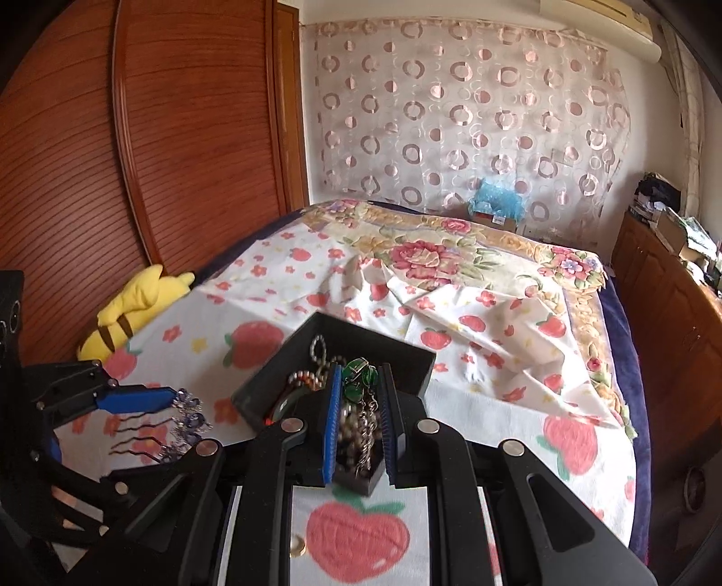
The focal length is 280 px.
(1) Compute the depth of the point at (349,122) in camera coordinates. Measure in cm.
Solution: 173.9 centimetres
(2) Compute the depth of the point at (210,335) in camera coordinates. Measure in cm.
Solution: 33.4 centimetres
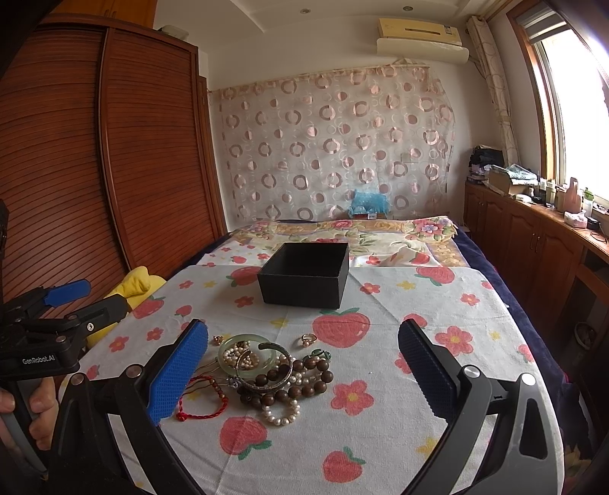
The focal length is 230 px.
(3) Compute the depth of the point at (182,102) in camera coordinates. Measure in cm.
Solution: 101.2 centimetres
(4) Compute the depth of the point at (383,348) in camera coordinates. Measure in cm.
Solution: 26.0 centimetres
